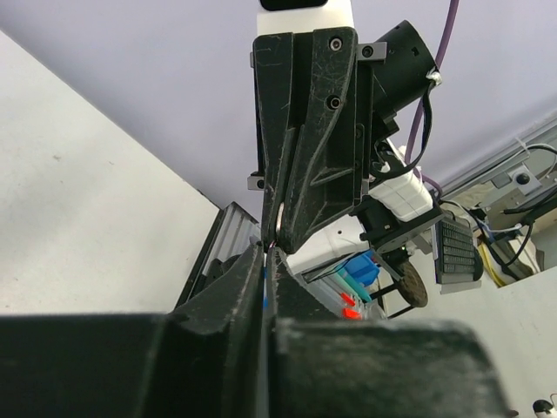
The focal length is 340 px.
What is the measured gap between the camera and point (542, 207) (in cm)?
59.7

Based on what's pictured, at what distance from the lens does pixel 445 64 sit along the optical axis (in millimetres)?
646

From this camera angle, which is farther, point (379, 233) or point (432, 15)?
point (432, 15)

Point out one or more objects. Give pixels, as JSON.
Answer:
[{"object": "thin blue strip", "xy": [265, 299]}]

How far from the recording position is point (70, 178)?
600 millimetres

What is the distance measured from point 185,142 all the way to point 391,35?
25.20 inches

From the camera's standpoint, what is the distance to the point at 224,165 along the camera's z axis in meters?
0.84

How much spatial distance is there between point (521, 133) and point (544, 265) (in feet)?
7.36

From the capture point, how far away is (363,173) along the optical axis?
21.7cm

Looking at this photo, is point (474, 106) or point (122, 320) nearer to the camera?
point (122, 320)

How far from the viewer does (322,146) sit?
16.9 cm

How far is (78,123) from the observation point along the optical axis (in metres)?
0.68

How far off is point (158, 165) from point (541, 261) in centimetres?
271.3

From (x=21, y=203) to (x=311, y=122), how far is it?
0.54 m

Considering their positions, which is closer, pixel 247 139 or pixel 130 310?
pixel 130 310

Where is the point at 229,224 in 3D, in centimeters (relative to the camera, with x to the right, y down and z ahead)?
(-11.7, 2.8, 84.6)

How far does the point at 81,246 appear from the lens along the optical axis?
1.809 feet

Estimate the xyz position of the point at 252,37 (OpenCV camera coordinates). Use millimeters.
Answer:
(-47, -345, 671)
